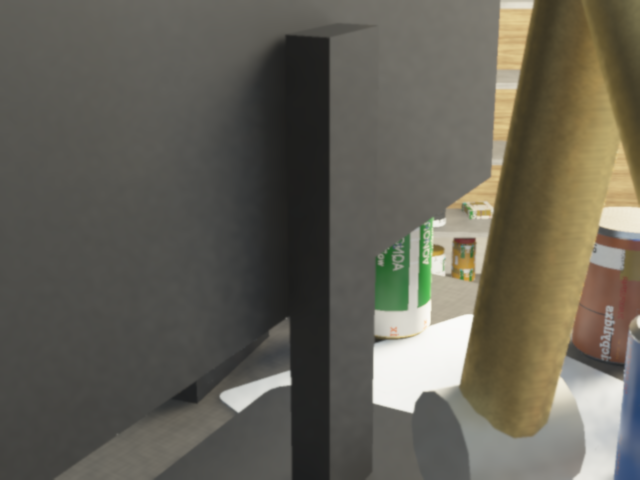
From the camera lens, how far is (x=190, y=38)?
42.3cm

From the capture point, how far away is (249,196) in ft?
1.59

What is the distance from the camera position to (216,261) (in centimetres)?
46.7

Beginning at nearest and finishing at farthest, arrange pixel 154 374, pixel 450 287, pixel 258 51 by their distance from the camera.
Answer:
pixel 154 374, pixel 258 51, pixel 450 287

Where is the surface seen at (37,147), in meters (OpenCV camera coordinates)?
(-0.101, -0.033, 0.353)

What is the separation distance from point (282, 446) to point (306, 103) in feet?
0.81

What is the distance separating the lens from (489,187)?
396.3 cm

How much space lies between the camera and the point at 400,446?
638 mm

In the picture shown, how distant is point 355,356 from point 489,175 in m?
0.30

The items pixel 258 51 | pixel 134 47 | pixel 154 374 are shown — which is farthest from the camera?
pixel 258 51

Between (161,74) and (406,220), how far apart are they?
29.0 centimetres

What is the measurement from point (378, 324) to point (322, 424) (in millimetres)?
270

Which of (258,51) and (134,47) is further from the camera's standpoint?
(258,51)

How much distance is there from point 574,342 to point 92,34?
54.0 centimetres

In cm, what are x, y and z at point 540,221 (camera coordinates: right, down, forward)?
(8.5, -0.7, 38.1)

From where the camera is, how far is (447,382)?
0.74 m

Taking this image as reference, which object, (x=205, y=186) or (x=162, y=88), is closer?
(x=162, y=88)

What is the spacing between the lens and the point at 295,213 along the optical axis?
515mm

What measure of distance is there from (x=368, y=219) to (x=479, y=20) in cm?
25.4

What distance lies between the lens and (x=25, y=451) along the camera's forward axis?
1.219ft

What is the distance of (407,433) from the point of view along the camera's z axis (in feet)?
2.14

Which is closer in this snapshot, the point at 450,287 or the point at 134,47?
the point at 134,47

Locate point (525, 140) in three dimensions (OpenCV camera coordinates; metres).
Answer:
(0.077, -0.037, 0.373)
